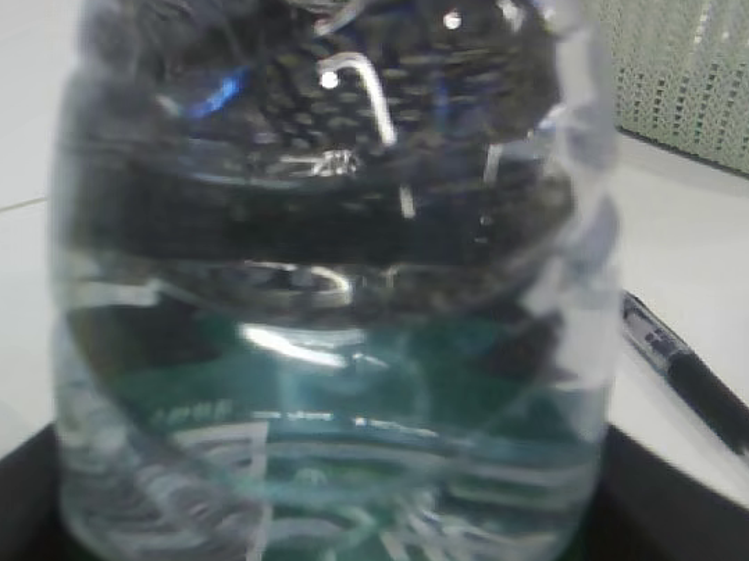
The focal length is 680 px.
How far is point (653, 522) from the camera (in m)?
0.07
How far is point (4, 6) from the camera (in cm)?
54.7
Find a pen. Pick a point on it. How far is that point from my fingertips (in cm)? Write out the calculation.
Where the fingertips would meet: at (325, 399), depth: about 12.0 cm
Pen: at (664, 350), depth: about 21.4 cm
Ahead = object depth - fingertip depth = 21.4 - 12.0 = 9.4 cm
Right of the fingertips: about 10.7 cm
Down from the fingertips: about 0.9 cm
Straight-line distance = sqrt(ahead^2 + right^2 + down^2) = sqrt(9.4^2 + 10.7^2 + 0.9^2) = 14.3 cm
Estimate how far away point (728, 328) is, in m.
0.23
